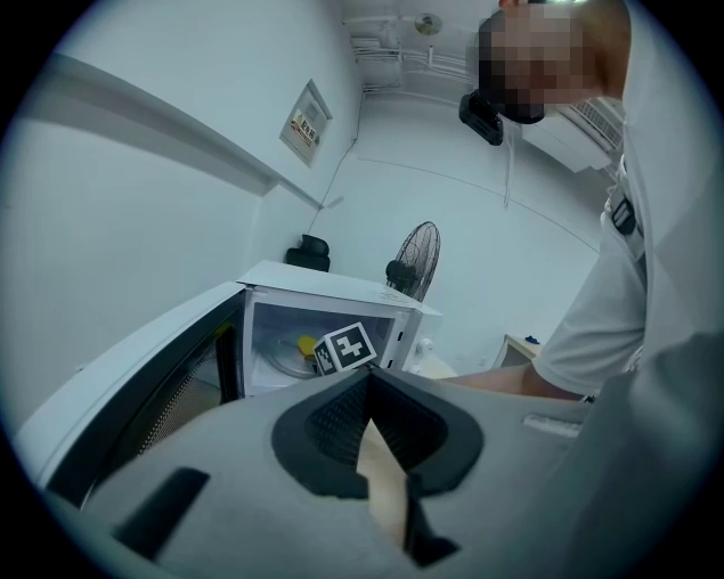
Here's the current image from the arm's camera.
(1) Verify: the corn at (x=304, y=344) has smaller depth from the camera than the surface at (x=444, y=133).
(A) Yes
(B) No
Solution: A
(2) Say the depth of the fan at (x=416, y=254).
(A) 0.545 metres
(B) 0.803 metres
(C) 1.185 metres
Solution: C
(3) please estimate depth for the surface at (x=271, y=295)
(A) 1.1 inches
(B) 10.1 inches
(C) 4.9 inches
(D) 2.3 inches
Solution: B
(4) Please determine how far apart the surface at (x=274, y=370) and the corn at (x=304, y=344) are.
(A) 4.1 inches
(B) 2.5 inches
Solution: A
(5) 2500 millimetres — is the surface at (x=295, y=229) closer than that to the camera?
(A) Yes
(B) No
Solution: A
